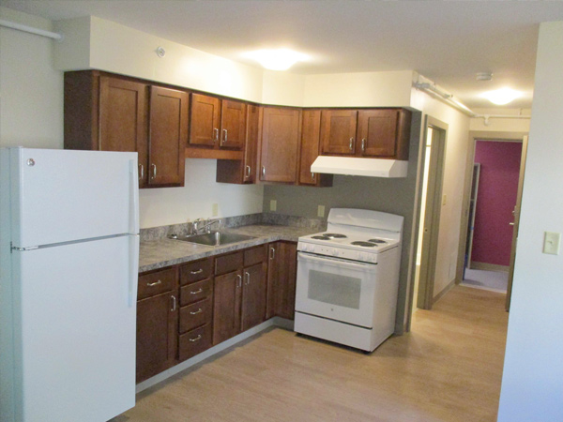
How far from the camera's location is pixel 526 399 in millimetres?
2682

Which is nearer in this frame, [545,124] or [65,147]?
[545,124]

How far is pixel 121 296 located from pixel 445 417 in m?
2.18

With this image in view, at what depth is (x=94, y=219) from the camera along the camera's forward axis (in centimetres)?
253

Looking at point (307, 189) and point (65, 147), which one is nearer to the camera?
point (65, 147)

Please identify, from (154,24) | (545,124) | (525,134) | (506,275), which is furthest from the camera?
(506,275)

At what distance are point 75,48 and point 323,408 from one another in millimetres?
2784

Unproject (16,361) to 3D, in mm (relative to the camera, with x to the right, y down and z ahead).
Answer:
(-1266, 719, 2307)

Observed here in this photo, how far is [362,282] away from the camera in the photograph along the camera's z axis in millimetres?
4012

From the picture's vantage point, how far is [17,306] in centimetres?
227

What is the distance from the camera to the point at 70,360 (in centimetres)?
249

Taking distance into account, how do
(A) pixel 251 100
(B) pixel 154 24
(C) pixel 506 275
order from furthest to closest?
1. (C) pixel 506 275
2. (A) pixel 251 100
3. (B) pixel 154 24

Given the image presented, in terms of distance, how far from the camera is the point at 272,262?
442cm

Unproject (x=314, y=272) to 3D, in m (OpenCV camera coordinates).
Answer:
(0.29, 0.54, 4.21)

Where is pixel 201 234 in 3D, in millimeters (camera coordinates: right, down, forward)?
(-712, 212, 4285)

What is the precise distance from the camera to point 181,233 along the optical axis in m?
4.16

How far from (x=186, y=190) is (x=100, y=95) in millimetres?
1331

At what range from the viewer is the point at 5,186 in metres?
2.25

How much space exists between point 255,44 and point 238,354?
7.88 feet

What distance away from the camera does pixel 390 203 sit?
4.53 meters

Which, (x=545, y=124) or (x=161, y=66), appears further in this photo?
(x=161, y=66)

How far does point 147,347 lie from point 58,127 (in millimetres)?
1560

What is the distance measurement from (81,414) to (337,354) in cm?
213
